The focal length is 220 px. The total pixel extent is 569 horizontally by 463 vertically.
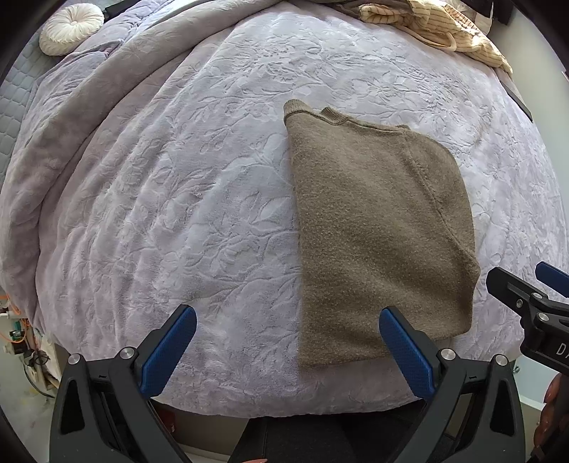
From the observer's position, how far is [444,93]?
28.5 cm

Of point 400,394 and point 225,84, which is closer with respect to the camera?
point 400,394

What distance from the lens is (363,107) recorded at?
10.95 inches

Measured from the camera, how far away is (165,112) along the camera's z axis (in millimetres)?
280

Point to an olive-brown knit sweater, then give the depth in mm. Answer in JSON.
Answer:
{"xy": [376, 232], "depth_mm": 189}

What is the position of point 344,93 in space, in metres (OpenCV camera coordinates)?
(0.092, -0.233, 0.282)

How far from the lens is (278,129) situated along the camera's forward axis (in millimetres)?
271

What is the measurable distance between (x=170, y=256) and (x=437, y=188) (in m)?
0.327

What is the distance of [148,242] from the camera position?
249 millimetres

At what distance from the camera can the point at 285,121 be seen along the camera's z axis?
0.796 feet

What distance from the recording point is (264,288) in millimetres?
237

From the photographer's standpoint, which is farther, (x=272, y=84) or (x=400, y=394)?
(x=272, y=84)

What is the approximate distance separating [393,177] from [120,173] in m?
0.389

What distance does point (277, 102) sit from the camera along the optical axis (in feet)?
0.916

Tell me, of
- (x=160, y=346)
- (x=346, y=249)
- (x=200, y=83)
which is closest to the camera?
(x=160, y=346)

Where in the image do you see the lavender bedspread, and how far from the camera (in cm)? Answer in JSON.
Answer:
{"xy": [177, 177], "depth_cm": 26.4}

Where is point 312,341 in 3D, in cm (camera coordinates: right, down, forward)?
(2.5, 9.5, 19.1)

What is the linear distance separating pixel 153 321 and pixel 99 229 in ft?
0.586

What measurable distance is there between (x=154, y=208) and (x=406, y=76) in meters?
0.500
